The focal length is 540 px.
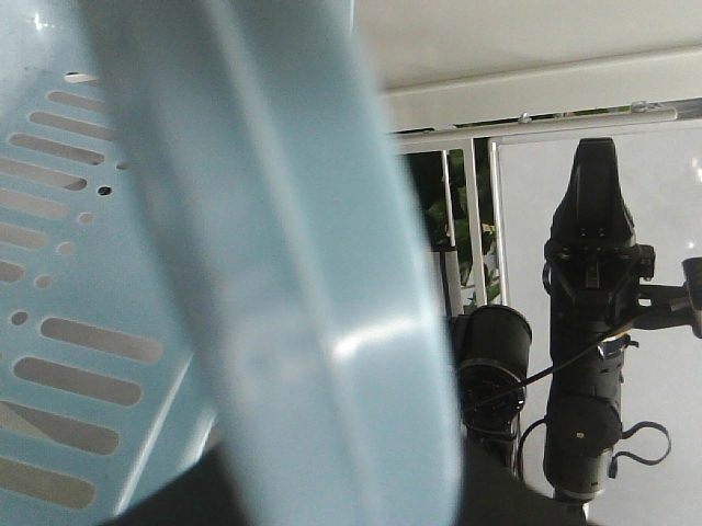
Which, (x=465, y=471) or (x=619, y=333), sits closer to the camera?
(x=465, y=471)

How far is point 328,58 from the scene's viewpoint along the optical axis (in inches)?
2.72

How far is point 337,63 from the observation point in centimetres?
7.0

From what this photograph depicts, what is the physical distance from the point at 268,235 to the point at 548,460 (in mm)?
458

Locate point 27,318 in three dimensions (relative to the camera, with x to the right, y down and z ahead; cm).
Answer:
(-12.0, 3.1, 21.1)

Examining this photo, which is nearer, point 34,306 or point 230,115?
point 230,115

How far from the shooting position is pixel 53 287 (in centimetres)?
22.1

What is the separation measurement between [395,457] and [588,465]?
43.7cm

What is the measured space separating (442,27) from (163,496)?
110.8 cm

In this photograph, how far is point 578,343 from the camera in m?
0.401

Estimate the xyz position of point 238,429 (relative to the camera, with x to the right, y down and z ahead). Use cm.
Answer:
(-1.3, 2.5, 7.1)

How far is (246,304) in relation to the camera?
0.253 feet

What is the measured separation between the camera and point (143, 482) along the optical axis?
17.8cm

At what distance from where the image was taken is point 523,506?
0.069 metres

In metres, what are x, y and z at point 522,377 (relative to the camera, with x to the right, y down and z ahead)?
(0.152, 0.115, 0.452)

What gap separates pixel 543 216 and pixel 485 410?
70.5 cm

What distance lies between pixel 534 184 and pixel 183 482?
1.056 metres

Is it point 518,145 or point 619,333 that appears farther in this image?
point 518,145

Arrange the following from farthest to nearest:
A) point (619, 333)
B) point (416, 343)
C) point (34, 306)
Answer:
point (619, 333)
point (34, 306)
point (416, 343)

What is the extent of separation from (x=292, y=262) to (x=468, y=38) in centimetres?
110.9

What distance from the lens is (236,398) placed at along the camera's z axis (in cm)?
6.7

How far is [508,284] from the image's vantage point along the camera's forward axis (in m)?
1.157

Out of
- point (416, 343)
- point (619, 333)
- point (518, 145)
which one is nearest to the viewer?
point (416, 343)
